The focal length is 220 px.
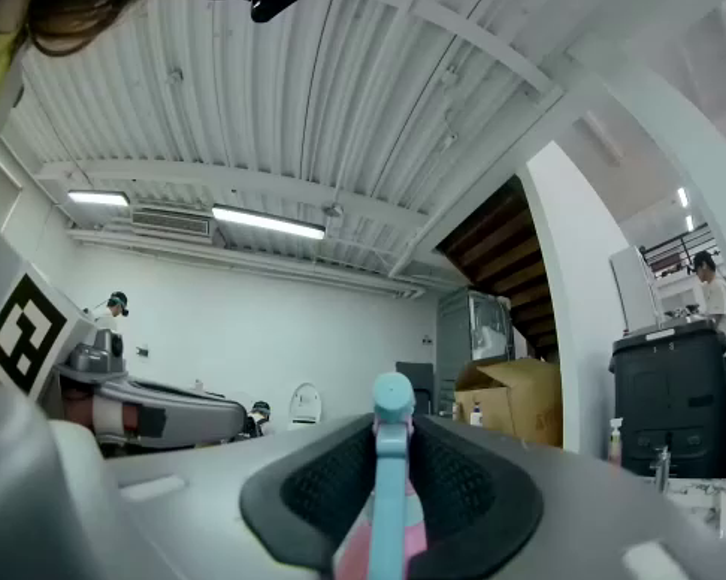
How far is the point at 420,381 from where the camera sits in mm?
3195

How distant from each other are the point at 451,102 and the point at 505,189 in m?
0.908

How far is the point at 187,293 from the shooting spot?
114.67 inches

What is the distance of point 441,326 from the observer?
2.120 m

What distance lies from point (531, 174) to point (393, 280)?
234.1 cm

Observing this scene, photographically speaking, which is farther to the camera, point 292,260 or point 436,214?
point 292,260

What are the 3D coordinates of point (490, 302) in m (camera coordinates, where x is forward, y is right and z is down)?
(1.856, 1.162, 0.105)

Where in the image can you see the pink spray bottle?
(389, 525)

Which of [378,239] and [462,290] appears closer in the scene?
[462,290]

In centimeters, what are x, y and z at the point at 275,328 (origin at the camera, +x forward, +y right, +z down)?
(310.1, -123.6, 52.1)

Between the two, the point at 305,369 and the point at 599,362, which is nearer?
the point at 599,362

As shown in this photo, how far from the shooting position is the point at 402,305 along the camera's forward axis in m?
3.772

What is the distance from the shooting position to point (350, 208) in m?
2.179

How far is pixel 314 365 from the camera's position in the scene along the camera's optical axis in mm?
3043

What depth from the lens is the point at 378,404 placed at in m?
0.092

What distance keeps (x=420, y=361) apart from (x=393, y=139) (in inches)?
121.45

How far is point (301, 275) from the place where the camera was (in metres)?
3.301

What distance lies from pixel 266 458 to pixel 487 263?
9.252 ft
